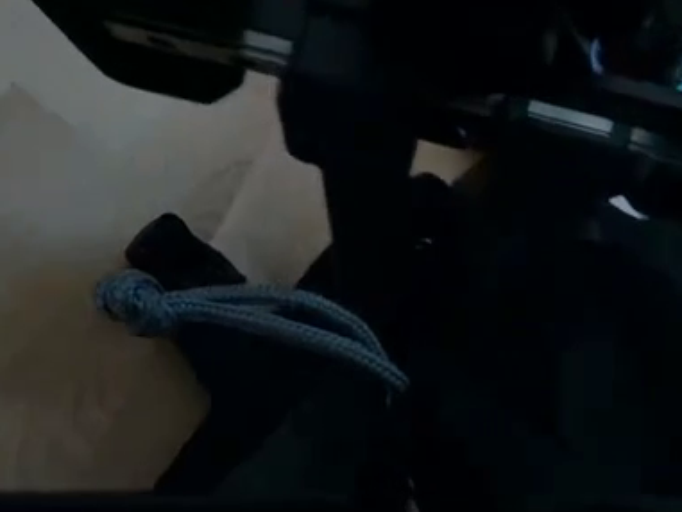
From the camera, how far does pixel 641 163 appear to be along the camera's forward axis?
0.12 meters

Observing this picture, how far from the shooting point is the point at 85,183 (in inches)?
7.76

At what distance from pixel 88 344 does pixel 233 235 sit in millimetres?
76

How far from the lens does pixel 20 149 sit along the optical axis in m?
0.19

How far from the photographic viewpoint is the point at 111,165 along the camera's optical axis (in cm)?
20.8

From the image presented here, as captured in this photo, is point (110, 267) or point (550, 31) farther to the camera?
point (110, 267)

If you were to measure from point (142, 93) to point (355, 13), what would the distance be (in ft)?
0.47

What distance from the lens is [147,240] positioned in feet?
0.62

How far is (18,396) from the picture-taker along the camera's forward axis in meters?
0.15

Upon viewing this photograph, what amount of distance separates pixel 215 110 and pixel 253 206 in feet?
0.17

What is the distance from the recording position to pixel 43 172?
189 millimetres

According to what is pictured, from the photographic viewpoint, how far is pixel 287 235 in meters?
0.25

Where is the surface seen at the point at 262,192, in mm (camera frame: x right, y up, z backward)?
(-35, 27, -254)

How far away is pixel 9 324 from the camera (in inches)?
6.23

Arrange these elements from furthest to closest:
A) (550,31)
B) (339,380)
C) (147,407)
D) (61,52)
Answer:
1. (61,52)
2. (147,407)
3. (550,31)
4. (339,380)

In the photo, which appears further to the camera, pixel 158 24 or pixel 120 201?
pixel 120 201

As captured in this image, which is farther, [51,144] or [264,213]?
[264,213]

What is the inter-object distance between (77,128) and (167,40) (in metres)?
0.09

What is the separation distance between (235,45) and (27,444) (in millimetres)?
113

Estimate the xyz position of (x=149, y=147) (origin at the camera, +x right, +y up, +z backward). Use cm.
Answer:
(-7.4, 4.2, -22.4)

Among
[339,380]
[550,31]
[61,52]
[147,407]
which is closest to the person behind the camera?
[339,380]

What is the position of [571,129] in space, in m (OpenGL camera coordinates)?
(0.046, 0.025, -0.117)

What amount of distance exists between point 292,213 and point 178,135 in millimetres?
59
